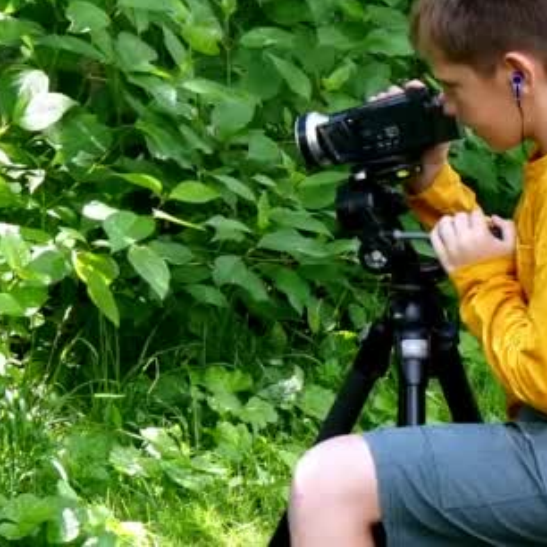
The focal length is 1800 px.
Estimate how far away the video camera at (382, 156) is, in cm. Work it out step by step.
Edge pixels: (299, 116), (387, 271)
Physical size ≈ 28.9 cm
Size in pixels = sqrt((387 - 299)^2 + (271 - 116)^2) = 178 px
Depth = focal length * physical size / size in pixels = 1800 * 28.9 / 178 = 292.2 cm
